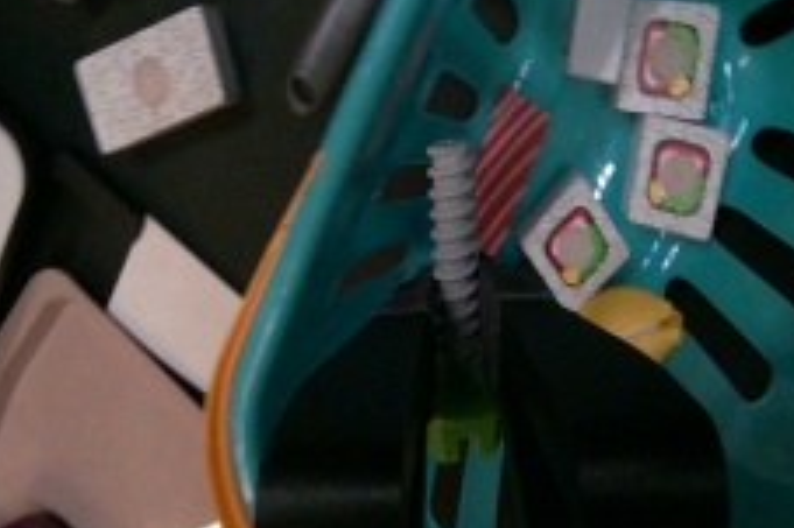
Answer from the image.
What would the white block located at (180,71) measure tip to tip? ~7.1 cm
